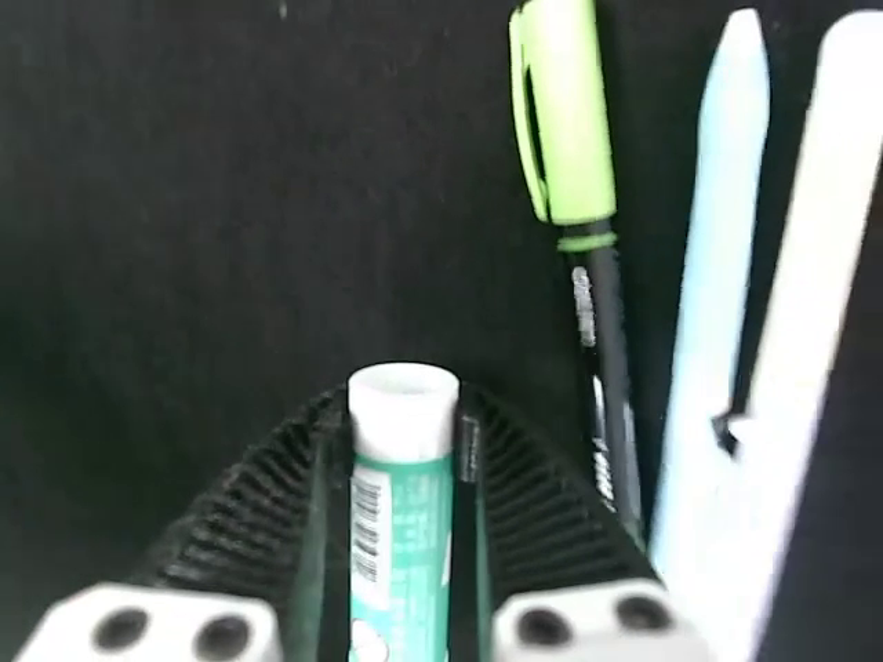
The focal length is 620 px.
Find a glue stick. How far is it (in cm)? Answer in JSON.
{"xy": [403, 403], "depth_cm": 11.8}
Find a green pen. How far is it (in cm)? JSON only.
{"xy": [553, 33], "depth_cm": 10.9}
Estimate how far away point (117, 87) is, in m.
0.13
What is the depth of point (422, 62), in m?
0.12
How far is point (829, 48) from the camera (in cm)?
11.0
